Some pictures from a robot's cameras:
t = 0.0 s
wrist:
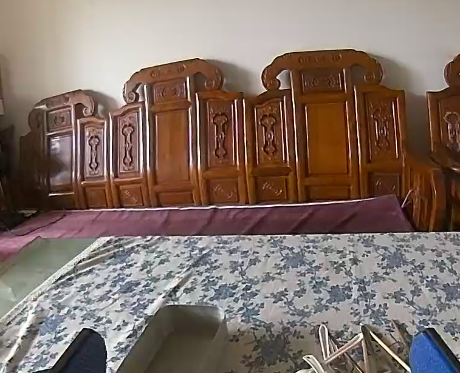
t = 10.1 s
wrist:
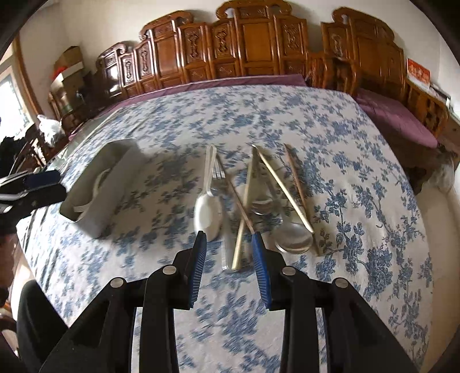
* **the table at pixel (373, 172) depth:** 23 centimeters
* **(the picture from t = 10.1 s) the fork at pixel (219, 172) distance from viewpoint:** 28 centimeters
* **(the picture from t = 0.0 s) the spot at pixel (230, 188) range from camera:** 168 centimeters
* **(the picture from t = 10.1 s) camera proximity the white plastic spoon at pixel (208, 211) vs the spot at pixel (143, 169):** the white plastic spoon at pixel (208, 211)
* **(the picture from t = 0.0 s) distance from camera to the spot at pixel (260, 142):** 163 centimeters
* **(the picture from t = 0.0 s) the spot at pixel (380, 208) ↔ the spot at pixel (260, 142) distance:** 59 centimeters
